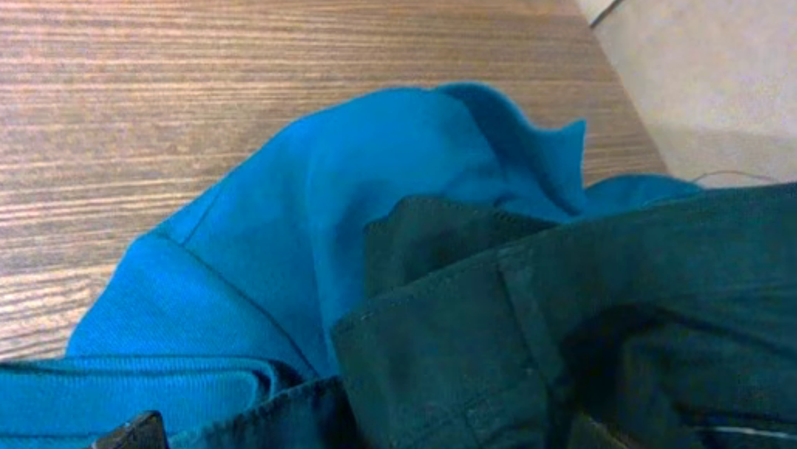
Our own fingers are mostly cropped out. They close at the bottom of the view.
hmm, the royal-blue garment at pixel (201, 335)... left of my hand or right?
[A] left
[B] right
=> [A] left
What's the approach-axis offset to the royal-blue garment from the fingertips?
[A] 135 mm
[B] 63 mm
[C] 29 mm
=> [B] 63 mm
